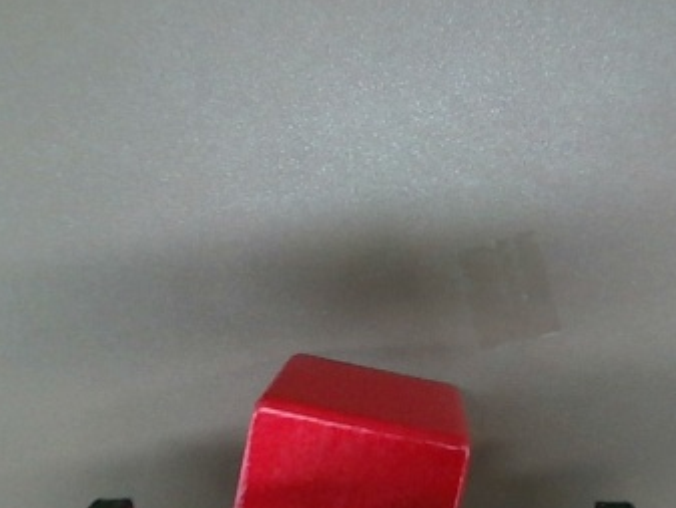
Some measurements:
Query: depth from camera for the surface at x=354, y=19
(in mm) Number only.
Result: 210
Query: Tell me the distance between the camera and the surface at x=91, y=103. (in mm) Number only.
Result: 217
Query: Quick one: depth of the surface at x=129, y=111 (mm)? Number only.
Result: 217
